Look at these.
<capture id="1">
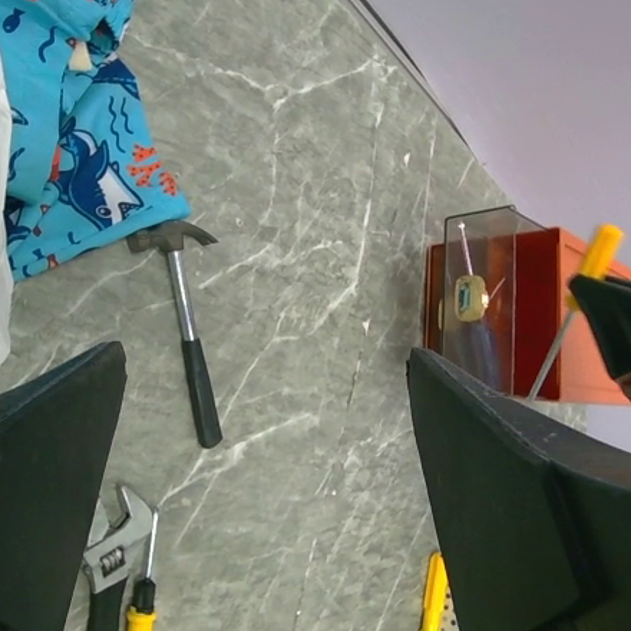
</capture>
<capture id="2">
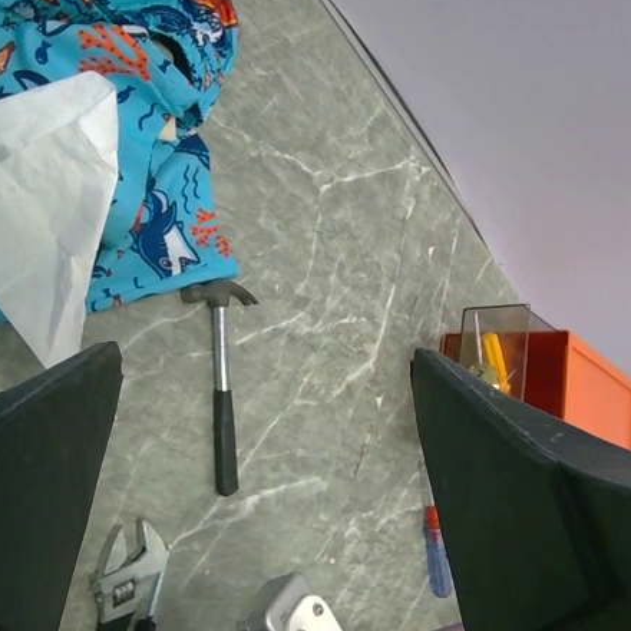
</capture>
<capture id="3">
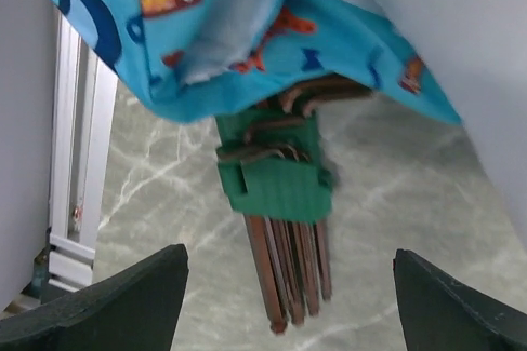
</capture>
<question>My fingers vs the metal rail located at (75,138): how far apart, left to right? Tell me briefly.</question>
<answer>0.13 metres left to line up with the metal rail located at (75,138).</answer>
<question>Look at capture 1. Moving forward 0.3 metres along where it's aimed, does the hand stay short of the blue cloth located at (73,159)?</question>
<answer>nope</answer>
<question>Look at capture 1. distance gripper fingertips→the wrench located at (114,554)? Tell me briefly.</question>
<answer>About 0.27 metres from the wrench located at (114,554).</answer>
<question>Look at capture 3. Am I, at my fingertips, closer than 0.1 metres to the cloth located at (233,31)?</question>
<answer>yep</answer>
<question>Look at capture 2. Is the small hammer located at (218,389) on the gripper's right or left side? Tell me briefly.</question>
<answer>Left, I think.</answer>
